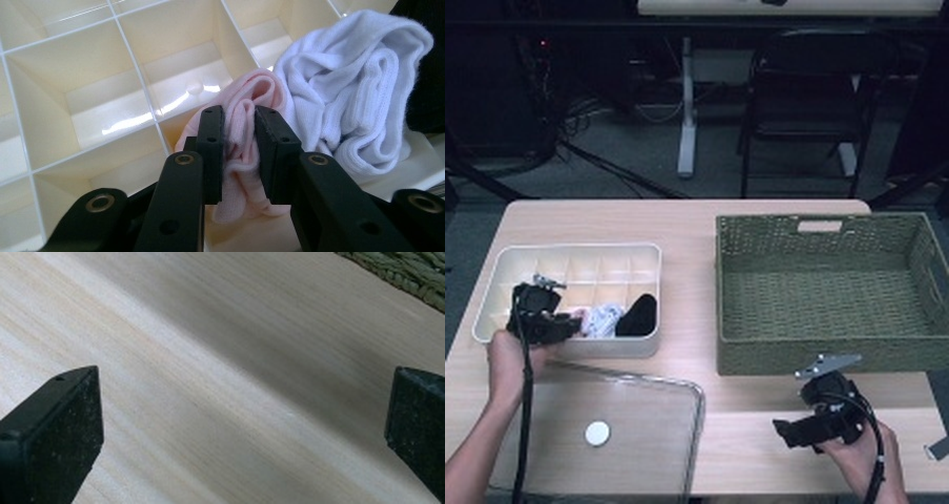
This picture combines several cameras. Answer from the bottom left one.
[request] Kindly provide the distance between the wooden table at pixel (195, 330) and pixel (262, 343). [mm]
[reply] 27
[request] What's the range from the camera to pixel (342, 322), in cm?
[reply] 13.8
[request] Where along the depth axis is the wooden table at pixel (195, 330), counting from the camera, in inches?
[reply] 5.5
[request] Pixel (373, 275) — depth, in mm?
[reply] 140
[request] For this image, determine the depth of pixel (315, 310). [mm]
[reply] 139
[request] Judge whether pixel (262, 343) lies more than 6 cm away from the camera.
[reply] yes
